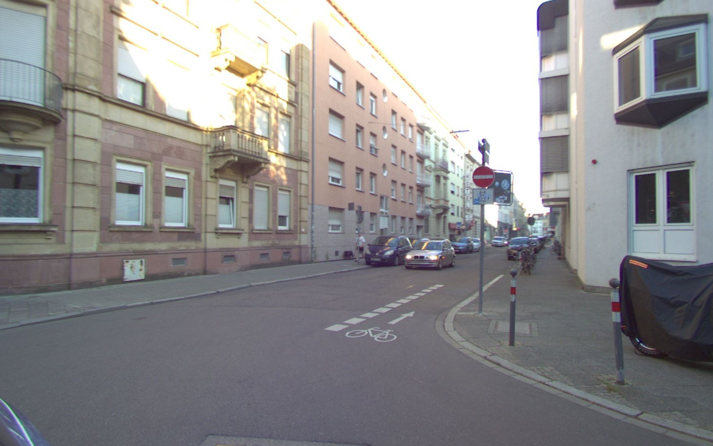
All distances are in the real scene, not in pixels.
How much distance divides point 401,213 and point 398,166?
147 inches

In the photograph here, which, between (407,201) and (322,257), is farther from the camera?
(407,201)

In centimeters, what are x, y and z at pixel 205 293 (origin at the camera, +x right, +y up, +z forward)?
(-420, -190, 1104)

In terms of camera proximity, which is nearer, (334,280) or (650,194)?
(650,194)

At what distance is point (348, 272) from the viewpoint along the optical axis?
1892 centimetres

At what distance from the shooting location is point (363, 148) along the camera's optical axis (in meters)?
26.9

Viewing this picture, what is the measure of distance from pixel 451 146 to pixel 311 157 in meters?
34.7

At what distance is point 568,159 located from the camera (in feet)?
63.9

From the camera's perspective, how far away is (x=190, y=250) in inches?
539

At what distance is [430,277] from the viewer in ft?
52.7

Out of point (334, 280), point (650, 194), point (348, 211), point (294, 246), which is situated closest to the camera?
point (650, 194)

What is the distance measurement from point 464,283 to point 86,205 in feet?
39.0

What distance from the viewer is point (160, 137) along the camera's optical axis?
12684 mm

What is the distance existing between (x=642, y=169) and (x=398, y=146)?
23.9 meters

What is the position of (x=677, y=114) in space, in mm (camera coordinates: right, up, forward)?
(7118, 2351, 9284)

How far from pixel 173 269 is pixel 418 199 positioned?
2861 cm

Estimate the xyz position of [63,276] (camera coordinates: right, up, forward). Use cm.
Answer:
(-746, -134, 994)

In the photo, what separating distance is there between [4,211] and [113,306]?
3.90 m

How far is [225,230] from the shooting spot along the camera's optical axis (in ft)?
48.8

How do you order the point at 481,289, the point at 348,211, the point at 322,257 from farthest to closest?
the point at 348,211
the point at 322,257
the point at 481,289

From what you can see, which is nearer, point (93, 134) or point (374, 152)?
point (93, 134)

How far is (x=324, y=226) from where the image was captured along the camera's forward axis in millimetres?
21981

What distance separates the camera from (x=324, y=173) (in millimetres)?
22089
